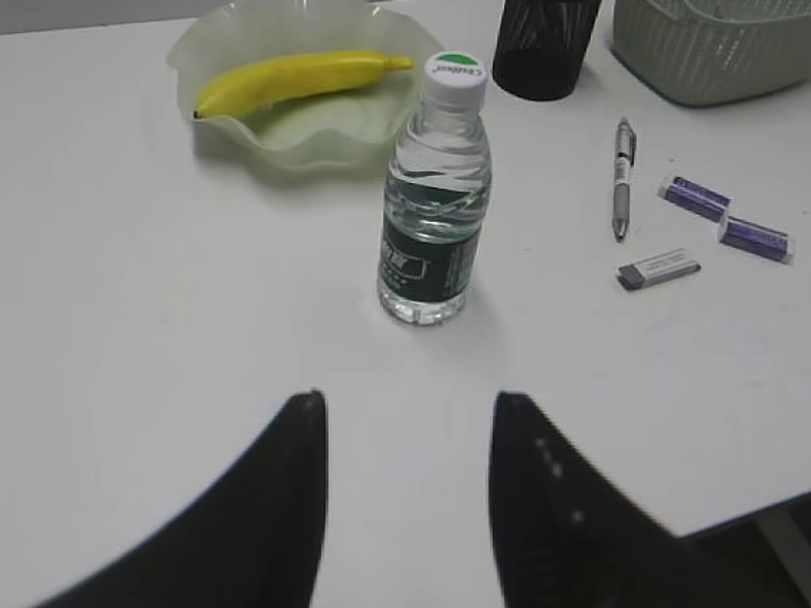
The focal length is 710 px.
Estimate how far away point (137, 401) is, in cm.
39.3
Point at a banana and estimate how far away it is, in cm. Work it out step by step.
Pixel: (239, 91)
Opposite edges: (295, 55), (305, 95)
Size in the image = sqrt((305 - 295)^2 + (95 - 55)^2) = 41 px
Real size: about 3.2 cm
Distance from the camera = focal length * real size / size in the image = 710 * 3.2 / 41 = 55.4 cm
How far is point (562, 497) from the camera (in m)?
0.084
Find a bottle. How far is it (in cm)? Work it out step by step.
Pixel: (438, 182)
Opposite edges: (386, 179), (488, 197)
Size in the image = sqrt((488 - 386)^2 + (197 - 179)^2) = 104 px
Real size: about 5.5 cm
Distance from the camera = focal length * real size / size in the image = 710 * 5.5 / 104 = 37.5 cm
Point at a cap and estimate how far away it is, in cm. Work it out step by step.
Pixel: (454, 74)
Opposite edges: (425, 74), (485, 83)
Size in the image = sqrt((485 - 425)^2 + (83 - 74)^2) = 61 px
Real size: about 2.9 cm
Distance from the camera = focal length * real size / size in the image = 710 * 2.9 / 61 = 33.8 cm
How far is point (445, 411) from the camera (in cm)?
40.3
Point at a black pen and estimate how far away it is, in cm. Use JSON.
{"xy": [624, 163], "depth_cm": 56.5}
